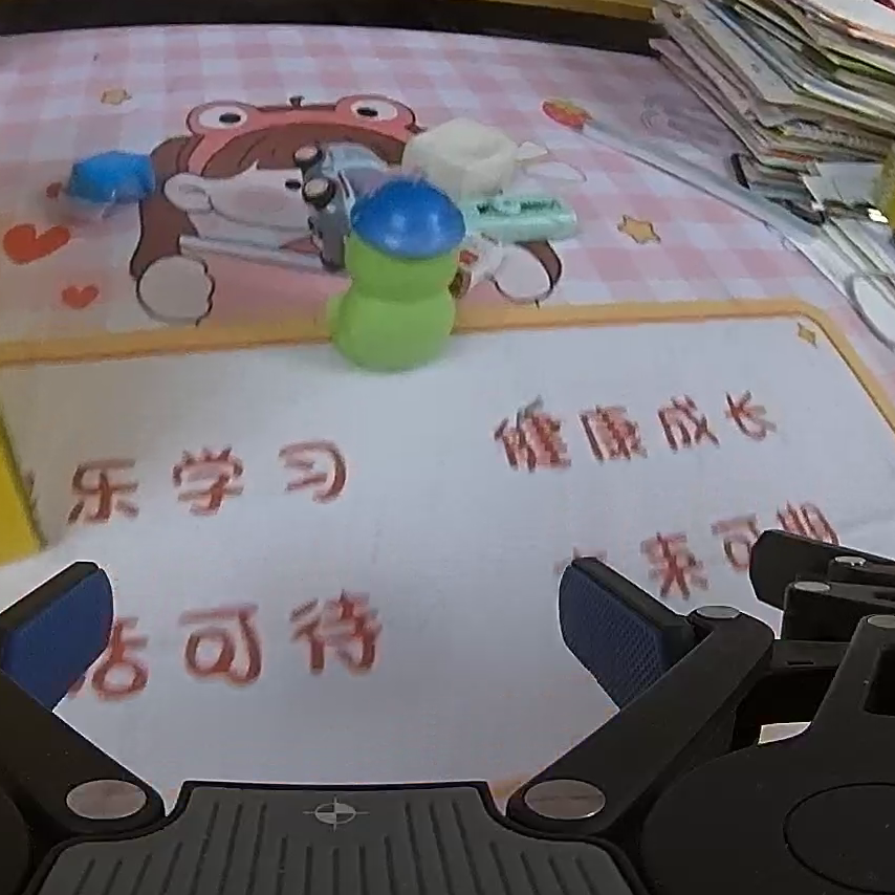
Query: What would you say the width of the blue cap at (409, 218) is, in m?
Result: ~0.041 m
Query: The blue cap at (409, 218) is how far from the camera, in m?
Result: ~0.274 m
